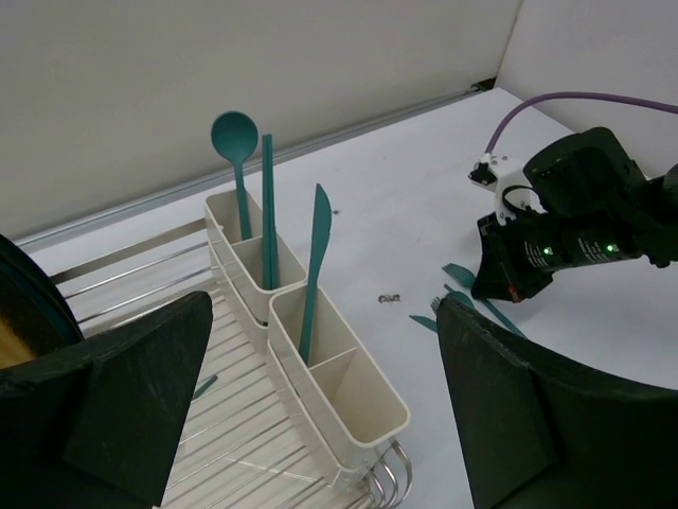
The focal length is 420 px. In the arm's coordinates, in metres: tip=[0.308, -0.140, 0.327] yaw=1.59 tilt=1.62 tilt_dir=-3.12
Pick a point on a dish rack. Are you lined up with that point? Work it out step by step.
Dish rack: at (244, 456)
Where the gripper would land, going straight down: (316, 499)
Gap right in the image ≈ -0.069 m
Gap up in the image ≈ 0.034 m
Image right, in the arm's axes = (cos(yaw), sin(yaw)) = (cos(1.59), sin(1.59)) = (-0.019, 1.000)
Image up, in the arm's axes = (-sin(yaw), cos(yaw)) = (-1.000, -0.019)
Move = gap right * image right + gap up * image up = -0.069 * (-0.019, 1.000) + 0.034 * (-1.000, -0.019) = (-0.033, -0.070) m
Target = tip + move = (0.308, -0.140) + (-0.033, -0.070) = (0.275, -0.210) m
Distance to move = sqrt((-0.033)^2 + (-0.070)^2) = 0.077 m
Lined up (within 0.02 m)? 0.077 >= 0.02, so no
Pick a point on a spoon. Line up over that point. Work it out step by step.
Spoon: at (234, 129)
Where the gripper would land, going straight down: (316, 499)
Gap right in the image ≈ -0.084 m
Gap up in the image ≈ 0.244 m
Image right, in the arm's axes = (cos(yaw), sin(yaw)) = (cos(1.59), sin(1.59)) = (-0.019, 1.000)
Image up, in the arm's axes = (-sin(yaw), cos(yaw)) = (-1.000, -0.019)
Move = gap right * image right + gap up * image up = -0.084 * (-0.019, 1.000) + 0.244 * (-1.000, -0.019) = (-0.242, -0.089) m
Target = tip + move = (0.308, -0.140) + (-0.242, -0.089) = (0.066, -0.229) m
Distance to move = sqrt((-0.242)^2 + (-0.089)^2) = 0.258 m
Lined up already (within 0.02 m)? 0.258 >= 0.02, so no
